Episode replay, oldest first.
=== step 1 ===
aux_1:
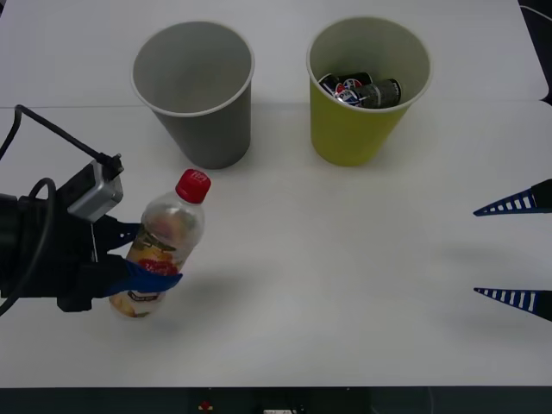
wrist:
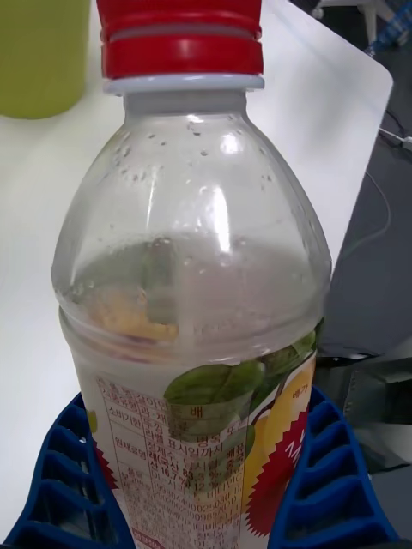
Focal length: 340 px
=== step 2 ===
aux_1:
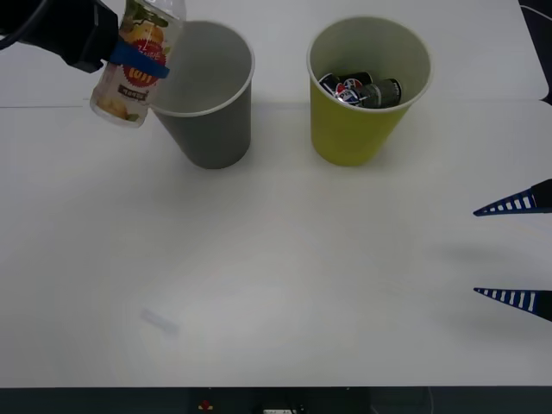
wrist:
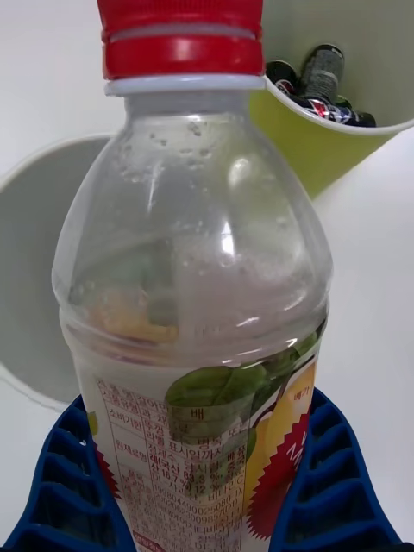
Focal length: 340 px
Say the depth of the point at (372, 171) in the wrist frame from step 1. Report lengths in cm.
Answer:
188.1 centimetres.
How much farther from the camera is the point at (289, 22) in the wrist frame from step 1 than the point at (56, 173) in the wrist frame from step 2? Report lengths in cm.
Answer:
37.5 centimetres.
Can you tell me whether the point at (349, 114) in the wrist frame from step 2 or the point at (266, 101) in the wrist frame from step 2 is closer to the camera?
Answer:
The point at (266, 101) in the wrist frame from step 2.
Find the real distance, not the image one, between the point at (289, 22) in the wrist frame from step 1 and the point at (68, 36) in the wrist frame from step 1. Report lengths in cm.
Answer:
49.4 centimetres.
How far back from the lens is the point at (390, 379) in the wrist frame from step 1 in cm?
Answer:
47.8 centimetres.
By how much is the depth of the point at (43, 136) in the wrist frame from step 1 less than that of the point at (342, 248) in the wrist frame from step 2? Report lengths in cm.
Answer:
8.1 centimetres.
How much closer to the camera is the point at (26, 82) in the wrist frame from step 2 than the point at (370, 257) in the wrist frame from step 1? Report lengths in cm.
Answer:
119.6 centimetres.
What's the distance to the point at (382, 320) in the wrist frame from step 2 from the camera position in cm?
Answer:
48.6 centimetres.
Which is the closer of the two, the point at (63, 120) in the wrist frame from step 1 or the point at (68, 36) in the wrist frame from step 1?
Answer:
The point at (68, 36) in the wrist frame from step 1.
